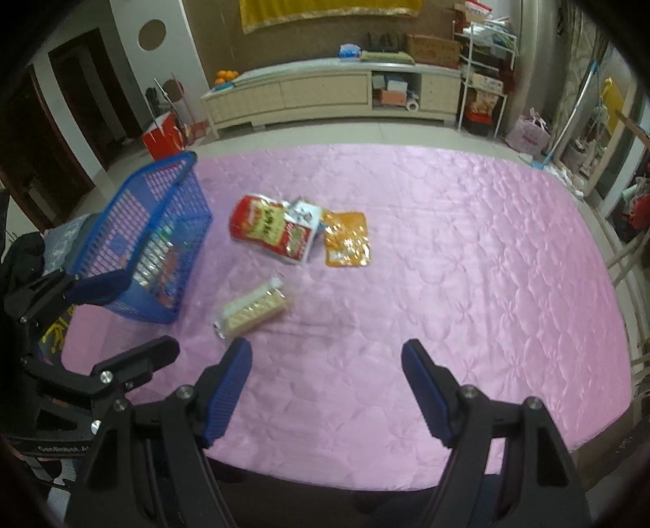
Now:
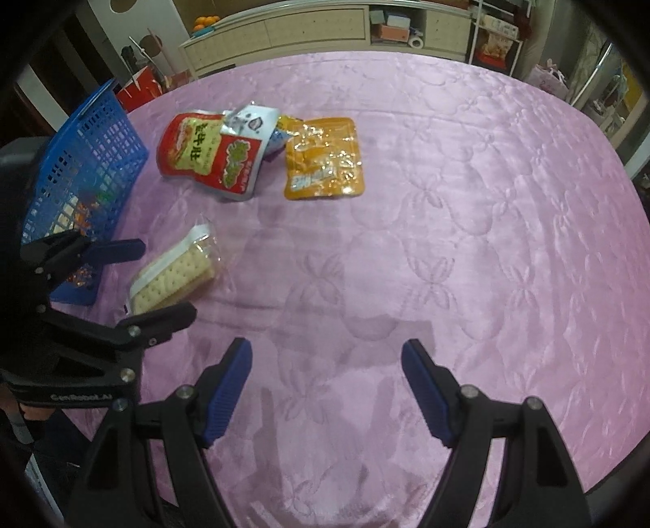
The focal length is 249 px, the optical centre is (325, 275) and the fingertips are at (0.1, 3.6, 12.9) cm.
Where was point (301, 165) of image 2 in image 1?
[334, 245]
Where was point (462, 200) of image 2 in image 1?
[427, 264]
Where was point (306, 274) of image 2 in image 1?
[341, 307]
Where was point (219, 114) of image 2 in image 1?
[280, 203]
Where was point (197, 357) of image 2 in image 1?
[273, 353]
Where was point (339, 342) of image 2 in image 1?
[360, 342]
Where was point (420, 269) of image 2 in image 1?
[401, 304]
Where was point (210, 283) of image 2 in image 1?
[283, 312]
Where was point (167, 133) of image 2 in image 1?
[239, 209]
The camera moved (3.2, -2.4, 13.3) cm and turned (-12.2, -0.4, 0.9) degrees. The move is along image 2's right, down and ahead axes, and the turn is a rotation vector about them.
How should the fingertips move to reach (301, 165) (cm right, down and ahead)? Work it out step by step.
Match in image 1: (334, 245)
Lens distortion: too large to triangulate
Depth ≈ 17.8 cm
Right of the camera ≈ -1.9 cm
Down from the camera ≈ -8.5 cm
From the fingertips = (right, down, depth) - fingertips = (-1.9, -8.5, 17.8) - (0.1, 3.6, 12.9) = (-2.0, -12.1, 4.9) cm
Between the fingers? no
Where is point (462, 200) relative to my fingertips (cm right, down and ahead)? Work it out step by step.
Match in image 1: (427, 264)
Lens distortion: too large to triangulate
Depth ≈ 15.7 cm
Right of the camera ≈ 10.1 cm
Down from the camera ≈ -5.5 cm
From the fingertips = (right, down, depth) - fingertips = (10.1, -5.5, 15.7) - (0.1, 3.6, 12.9) = (10.0, -9.1, 2.8) cm
Between the fingers? no
